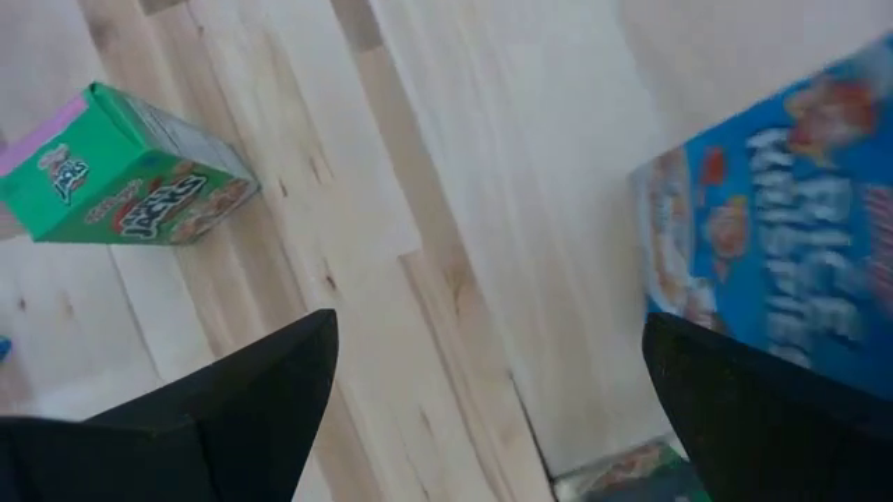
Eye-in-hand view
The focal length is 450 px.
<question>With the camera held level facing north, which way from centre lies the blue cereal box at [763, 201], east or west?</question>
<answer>East.</answer>
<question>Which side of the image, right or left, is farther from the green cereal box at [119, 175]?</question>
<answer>Right.</answer>
